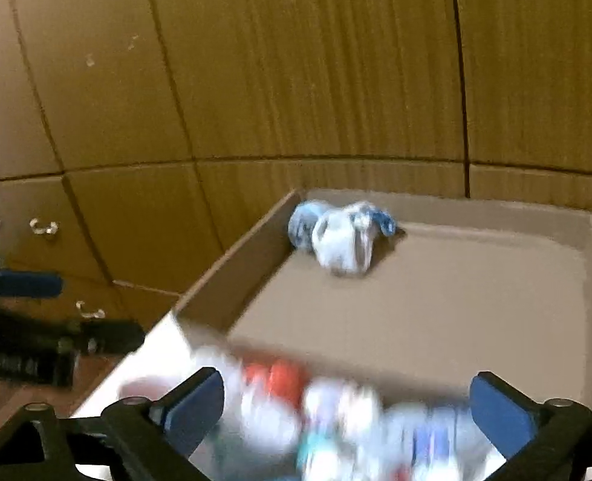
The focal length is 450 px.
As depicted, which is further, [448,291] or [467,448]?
[448,291]

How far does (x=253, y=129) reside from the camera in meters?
0.482

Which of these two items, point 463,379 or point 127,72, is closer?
point 463,379

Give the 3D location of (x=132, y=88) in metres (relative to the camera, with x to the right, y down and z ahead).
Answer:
(-0.212, -0.195, 0.528)

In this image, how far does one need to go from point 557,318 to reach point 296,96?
31.7 centimetres

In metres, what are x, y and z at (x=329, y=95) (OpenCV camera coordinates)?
(0.030, -0.140, 0.416)

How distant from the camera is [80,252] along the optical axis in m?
0.819

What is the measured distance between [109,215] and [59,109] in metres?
0.194

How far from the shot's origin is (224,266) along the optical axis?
0.402 meters

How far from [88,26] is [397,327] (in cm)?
53.0

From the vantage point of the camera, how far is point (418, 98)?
0.376m

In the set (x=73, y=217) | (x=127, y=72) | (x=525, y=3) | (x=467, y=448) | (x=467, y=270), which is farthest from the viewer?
(x=73, y=217)

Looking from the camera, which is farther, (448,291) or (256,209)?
(256,209)

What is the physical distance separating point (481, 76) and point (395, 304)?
20.7cm

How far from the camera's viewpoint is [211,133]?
51.1 cm

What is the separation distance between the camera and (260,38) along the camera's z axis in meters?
0.415

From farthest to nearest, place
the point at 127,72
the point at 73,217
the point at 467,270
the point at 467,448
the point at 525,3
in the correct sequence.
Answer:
the point at 73,217 → the point at 127,72 → the point at 467,270 → the point at 525,3 → the point at 467,448

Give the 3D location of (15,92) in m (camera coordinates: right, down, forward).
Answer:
(-0.502, -0.267, 0.653)

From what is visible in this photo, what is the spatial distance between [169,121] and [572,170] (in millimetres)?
449

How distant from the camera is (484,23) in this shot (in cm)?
31.0

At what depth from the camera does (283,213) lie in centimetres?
46.6

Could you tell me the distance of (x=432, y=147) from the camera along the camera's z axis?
395 mm

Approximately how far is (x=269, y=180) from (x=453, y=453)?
1.209ft
